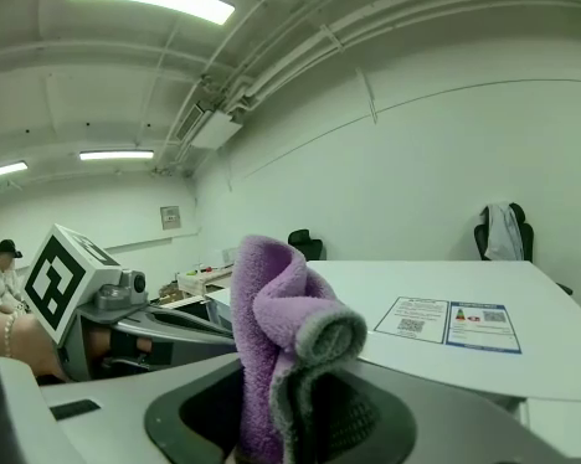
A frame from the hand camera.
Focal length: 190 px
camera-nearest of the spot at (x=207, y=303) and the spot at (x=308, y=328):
the spot at (x=308, y=328)
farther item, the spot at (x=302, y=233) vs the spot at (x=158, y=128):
the spot at (x=158, y=128)
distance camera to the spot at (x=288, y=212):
2.50 metres
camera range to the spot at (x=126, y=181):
3.43 metres
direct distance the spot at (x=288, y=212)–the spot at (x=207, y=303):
2.27 metres
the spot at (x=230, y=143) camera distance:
3.31 metres
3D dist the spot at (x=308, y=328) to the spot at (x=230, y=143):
3.83 metres
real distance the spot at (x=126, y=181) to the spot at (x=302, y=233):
4.20 metres
